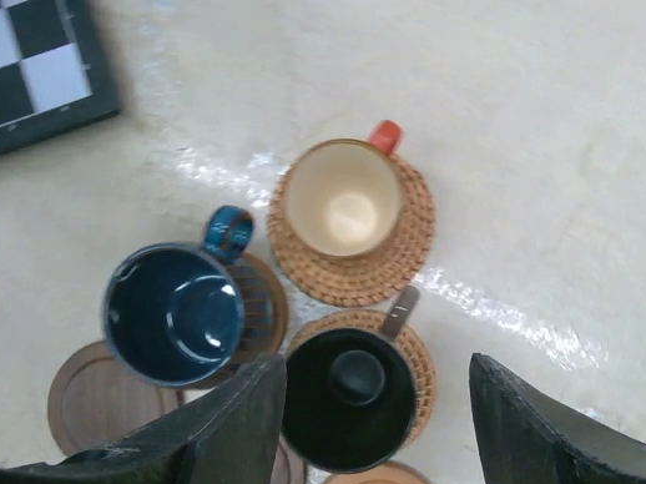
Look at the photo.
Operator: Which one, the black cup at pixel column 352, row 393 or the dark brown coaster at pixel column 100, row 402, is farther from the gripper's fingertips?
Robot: dark brown coaster
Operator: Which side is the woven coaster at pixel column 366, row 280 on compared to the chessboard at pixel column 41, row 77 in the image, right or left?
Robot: right
